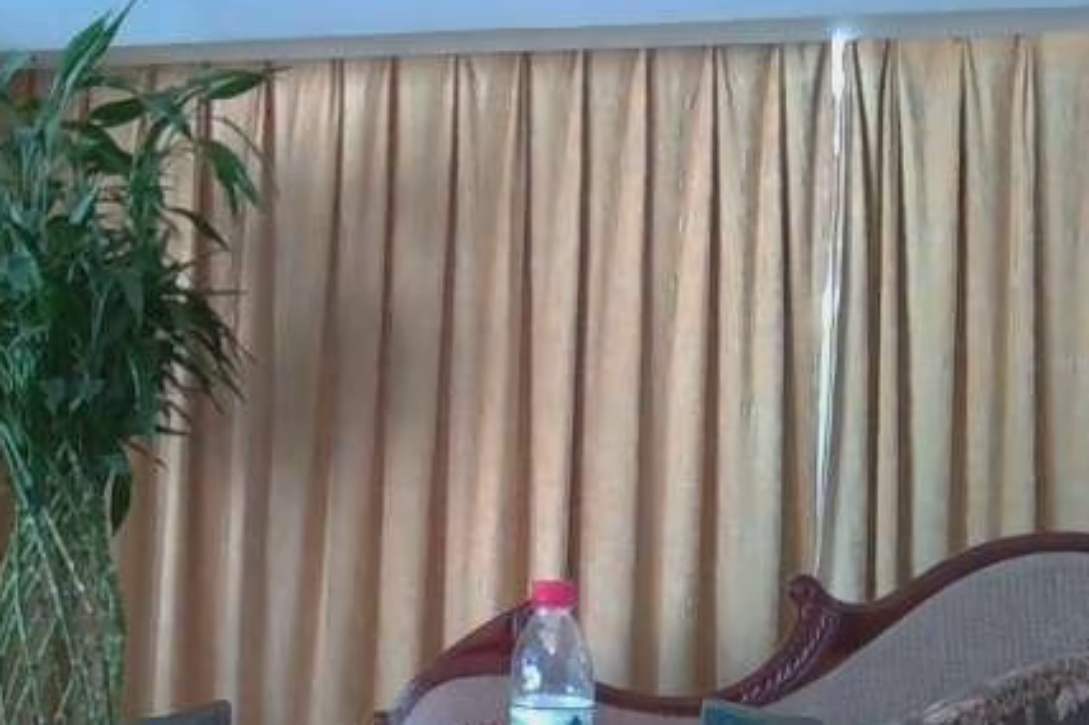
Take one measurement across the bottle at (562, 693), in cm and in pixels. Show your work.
Real size ≈ 6.0 cm
Edges: (512, 693), (594, 693)
Size in pixels = 594 - 512 = 82 px
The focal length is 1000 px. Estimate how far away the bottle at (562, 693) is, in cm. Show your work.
Depth = focal length · real size / size in pixels = 1000 · 6.0 / 82 = 73.2 cm
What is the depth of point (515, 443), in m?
2.70
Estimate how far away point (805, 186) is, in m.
2.59
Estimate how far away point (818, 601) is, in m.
2.06
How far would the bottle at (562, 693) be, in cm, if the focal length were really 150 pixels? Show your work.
Depth = focal length · real size / size in pixels = 150 · 6.0 / 82 = 11.0 cm
